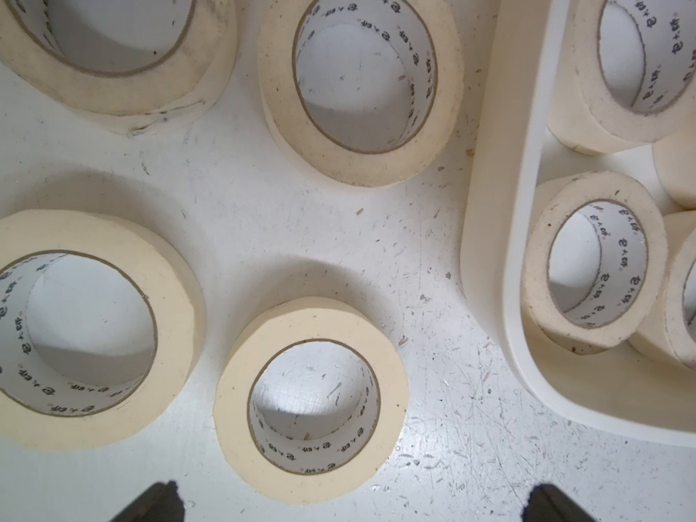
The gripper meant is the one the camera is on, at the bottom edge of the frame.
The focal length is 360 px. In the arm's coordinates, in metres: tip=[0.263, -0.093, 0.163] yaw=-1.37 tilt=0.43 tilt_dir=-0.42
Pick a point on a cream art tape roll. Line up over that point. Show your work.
Cream art tape roll: at (50, 410)
Where the gripper would land: (296, 349)
Error right in the image ≈ -0.129 m
Error up in the image ≈ -0.013 m
Image right, in the arm's axes = (cos(yaw), sin(yaw)) = (cos(-1.37), sin(-1.37)) = (0.199, -0.980)
Image up, in the arm's axes = (-sin(yaw), cos(yaw)) = (0.980, 0.199)
Move = error right × image right + error up × image up = -0.129 × (0.199, -0.980) + (-0.013) × (0.980, 0.199) = (-0.038, 0.124) m
Target = tip + move = (0.263, -0.093) + (-0.038, 0.124) = (0.225, 0.031) m
Distance to move = √((-0.038)² + 0.124²) = 0.130 m
Already lined up (within 0.02 m)? 0.130 ≥ 0.02, so no
